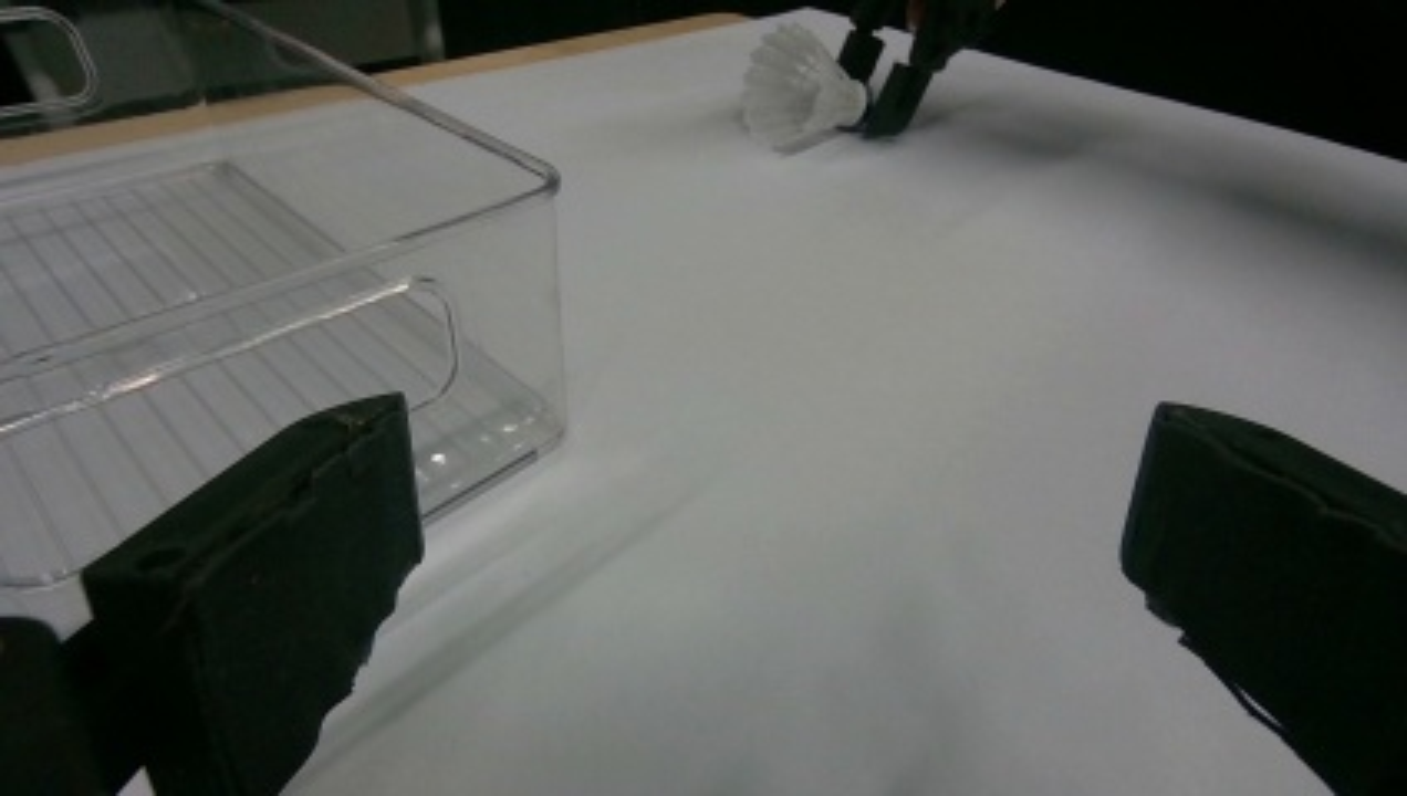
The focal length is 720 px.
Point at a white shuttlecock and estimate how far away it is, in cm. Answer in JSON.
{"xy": [804, 101], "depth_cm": 39.8}
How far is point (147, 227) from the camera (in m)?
0.284
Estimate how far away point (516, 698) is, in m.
0.150
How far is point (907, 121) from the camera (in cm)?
40.9
